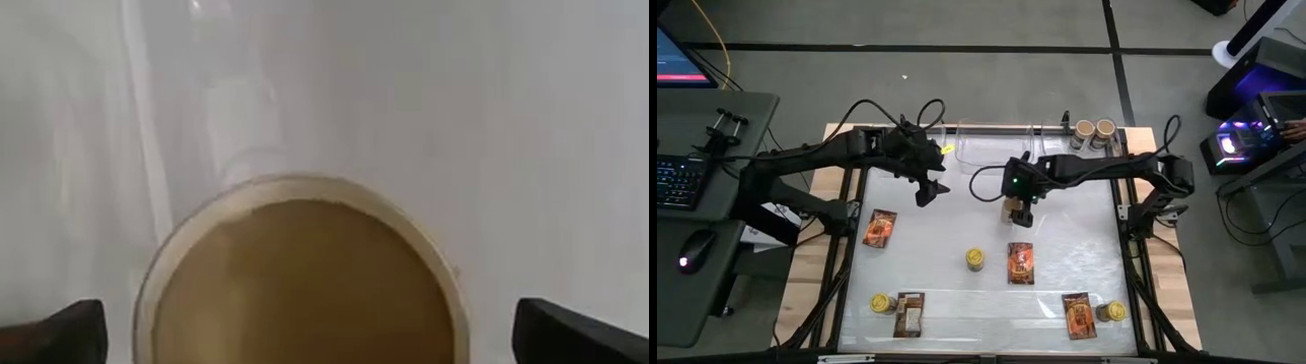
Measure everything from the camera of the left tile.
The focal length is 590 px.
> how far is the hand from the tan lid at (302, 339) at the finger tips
about 0.2 in
